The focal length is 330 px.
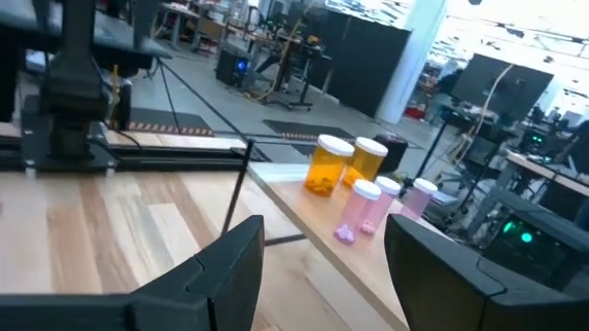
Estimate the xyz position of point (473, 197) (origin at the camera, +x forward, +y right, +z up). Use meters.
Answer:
(3.271, 1.767, -0.321)

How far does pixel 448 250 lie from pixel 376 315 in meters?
0.444

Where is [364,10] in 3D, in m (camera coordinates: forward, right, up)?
(5.166, 1.074, 2.391)

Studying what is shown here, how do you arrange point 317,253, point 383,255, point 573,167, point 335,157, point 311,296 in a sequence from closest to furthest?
point 383,255
point 335,157
point 311,296
point 317,253
point 573,167

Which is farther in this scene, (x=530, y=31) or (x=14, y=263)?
(x=530, y=31)

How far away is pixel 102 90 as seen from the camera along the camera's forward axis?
0.504 m

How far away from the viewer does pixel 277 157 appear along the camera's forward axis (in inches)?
125.53

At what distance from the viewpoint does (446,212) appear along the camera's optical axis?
3125 millimetres

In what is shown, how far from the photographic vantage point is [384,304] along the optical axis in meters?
0.268

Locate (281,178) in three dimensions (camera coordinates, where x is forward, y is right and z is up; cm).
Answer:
(42.4, -1.6, -1.6)

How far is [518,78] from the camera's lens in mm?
2610

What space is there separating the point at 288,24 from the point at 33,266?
190.89 inches

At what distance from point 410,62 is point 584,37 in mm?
2088

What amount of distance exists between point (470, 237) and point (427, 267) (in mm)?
3183

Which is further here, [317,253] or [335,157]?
[317,253]

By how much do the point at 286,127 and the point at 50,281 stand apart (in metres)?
3.819

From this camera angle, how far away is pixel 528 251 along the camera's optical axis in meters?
2.434

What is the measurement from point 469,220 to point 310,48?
3.035 m

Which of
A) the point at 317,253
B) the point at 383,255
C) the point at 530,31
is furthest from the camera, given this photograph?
the point at 530,31

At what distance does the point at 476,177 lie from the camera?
10.260 ft

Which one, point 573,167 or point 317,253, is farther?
point 573,167

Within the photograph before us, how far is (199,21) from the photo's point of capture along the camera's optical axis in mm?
5165

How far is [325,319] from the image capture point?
43.1cm
